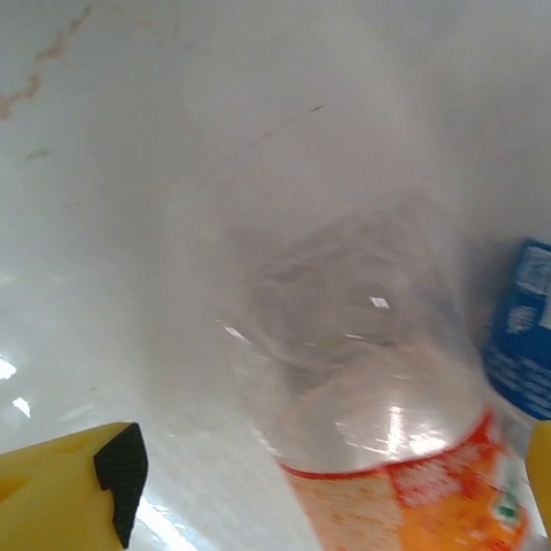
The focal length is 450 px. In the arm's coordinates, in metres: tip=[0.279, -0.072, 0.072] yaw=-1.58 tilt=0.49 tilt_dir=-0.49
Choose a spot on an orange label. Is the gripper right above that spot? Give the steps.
Orange label: pixel (449, 499)
Where the gripper would land: (293, 379)
Gap right in the picture ≈ 0.026 m
Gap up in the picture ≈ -0.016 m
Picture right, in the arm's axes = (cos(yaw), sin(yaw)) = (cos(-1.58), sin(-1.58)) = (-0.009, -1.000)
Picture up, in the arm's axes = (-sin(yaw), cos(yaw)) = (1.000, -0.009)
Move = gap right × picture right + gap up × picture up = 0.026 × (-0.009, -1.000) + (-0.016) × (1.000, -0.009) = (-0.016, -0.026) m
New position = tip + move = (0.279, -0.072) + (-0.016, -0.026) = (0.263, -0.098) m
Distance to move = √((-0.016)² + (-0.026)²) = 0.031 m
Lined up (within 0.02 m)? 0.031 ≥ 0.02, so no
